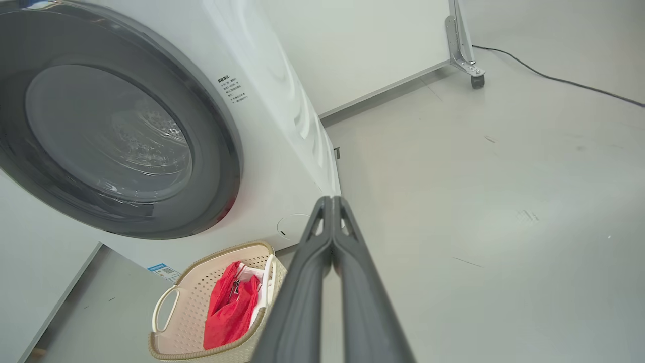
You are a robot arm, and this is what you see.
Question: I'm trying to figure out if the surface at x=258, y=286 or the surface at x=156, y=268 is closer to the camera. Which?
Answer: the surface at x=258, y=286

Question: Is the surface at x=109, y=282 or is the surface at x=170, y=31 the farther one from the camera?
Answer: the surface at x=109, y=282

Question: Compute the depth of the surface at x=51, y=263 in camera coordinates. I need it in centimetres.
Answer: 104.6 cm

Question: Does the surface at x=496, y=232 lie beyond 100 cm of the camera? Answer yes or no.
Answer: no

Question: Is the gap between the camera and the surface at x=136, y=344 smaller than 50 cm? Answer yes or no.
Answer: no

